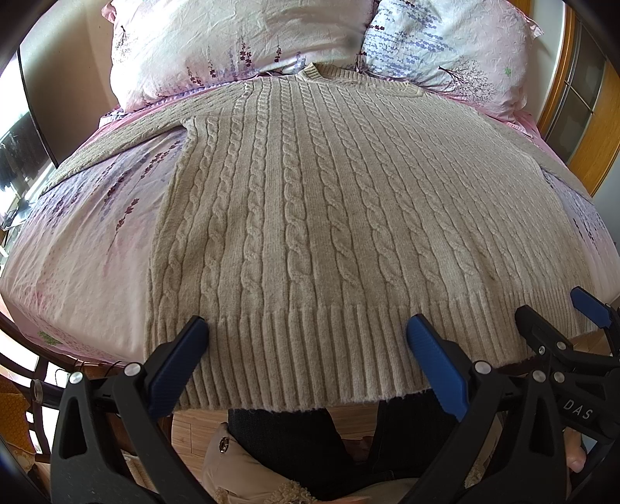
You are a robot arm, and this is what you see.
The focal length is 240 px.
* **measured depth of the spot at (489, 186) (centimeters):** 18.7
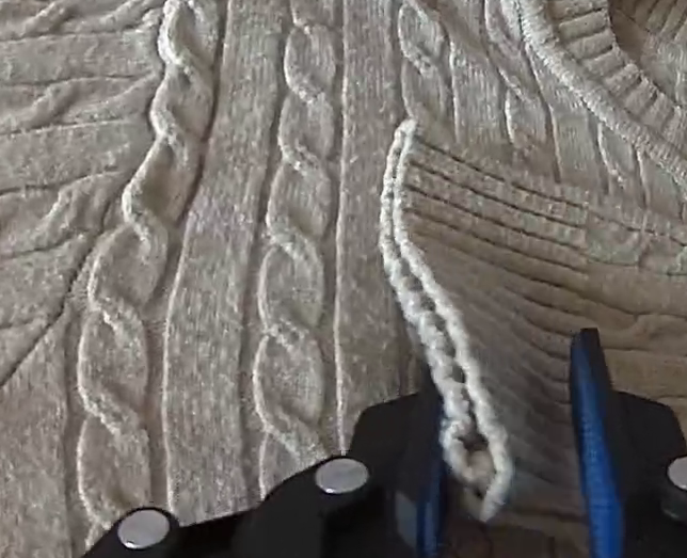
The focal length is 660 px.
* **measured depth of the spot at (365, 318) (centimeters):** 12.9
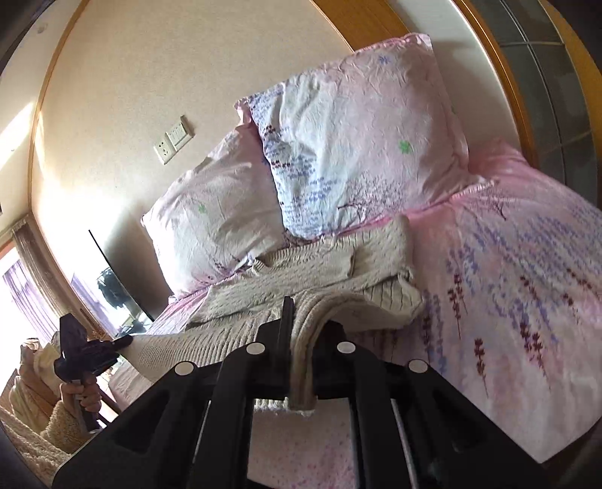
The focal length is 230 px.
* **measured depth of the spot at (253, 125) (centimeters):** 51.7
